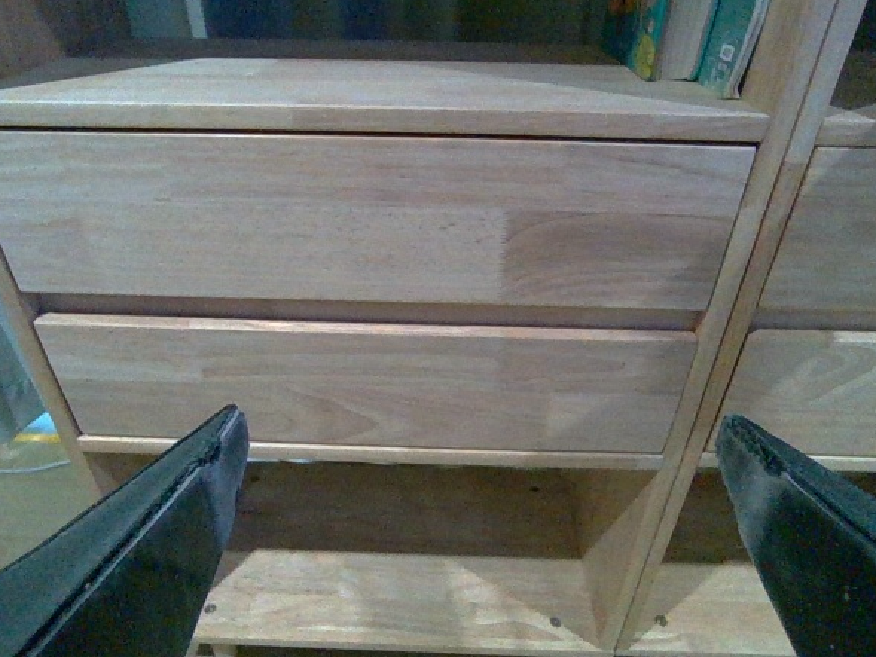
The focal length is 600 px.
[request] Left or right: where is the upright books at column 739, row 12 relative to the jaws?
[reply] Confirmed: right.
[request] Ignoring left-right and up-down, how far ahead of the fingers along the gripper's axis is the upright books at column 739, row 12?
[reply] The upright books at column 739, row 12: 0.372 metres.
